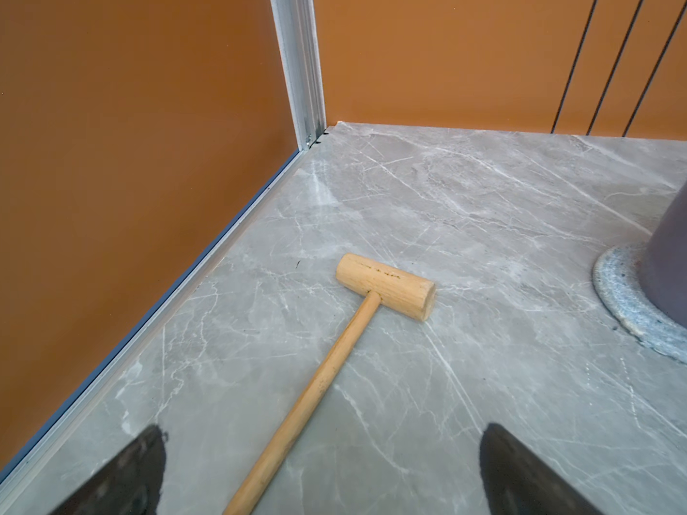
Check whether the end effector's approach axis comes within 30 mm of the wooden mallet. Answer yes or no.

No.

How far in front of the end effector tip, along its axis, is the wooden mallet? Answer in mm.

138

